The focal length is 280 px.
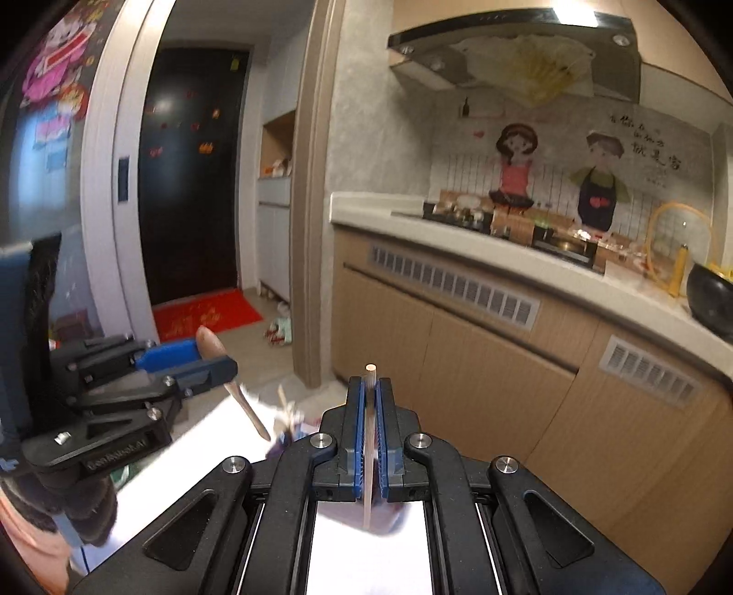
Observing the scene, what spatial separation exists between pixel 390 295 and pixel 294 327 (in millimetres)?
543

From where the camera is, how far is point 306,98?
82.8 cm

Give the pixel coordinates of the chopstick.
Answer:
(369, 440)

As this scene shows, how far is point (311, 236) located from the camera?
1.027 meters

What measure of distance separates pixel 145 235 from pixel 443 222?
2.166 m

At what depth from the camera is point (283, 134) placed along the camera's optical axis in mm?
1895

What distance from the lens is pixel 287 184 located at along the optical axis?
5.254 feet

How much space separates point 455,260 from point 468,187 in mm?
702

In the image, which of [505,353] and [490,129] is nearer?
[505,353]

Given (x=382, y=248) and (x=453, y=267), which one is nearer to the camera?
(x=453, y=267)

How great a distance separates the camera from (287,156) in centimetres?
197.6

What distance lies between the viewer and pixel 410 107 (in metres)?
1.071

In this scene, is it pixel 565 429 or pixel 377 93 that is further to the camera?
pixel 377 93

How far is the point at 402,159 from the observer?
1.174 metres

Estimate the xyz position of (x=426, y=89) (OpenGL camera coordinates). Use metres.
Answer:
(0.296, 1.111, -1.077)

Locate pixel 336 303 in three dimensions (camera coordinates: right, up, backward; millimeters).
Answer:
(-135, 30, -1199)

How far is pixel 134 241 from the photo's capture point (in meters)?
0.650

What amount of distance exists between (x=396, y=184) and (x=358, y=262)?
18.93 inches

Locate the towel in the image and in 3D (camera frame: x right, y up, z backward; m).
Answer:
(389,518), at (0.026, -0.248, -0.270)
